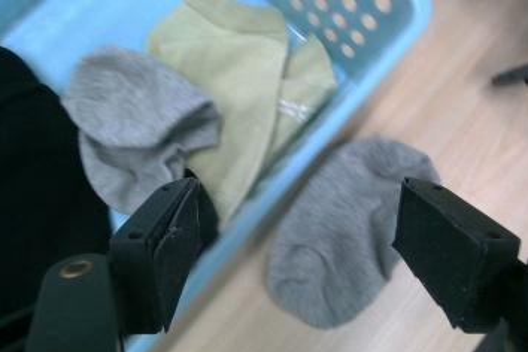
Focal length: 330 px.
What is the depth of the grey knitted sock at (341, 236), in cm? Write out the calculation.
Physical size ~ 12.7 cm
Edges: (300, 317), (391, 141)
Apparent size = sqrt((391 - 300)**2 + (317 - 141)**2) = 198 px
Distance = focal length * physical size / apparent size = 330 * 12.7 / 198 = 21.2 cm
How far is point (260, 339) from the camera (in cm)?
21.0
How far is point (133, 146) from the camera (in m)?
0.174
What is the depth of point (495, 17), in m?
0.250
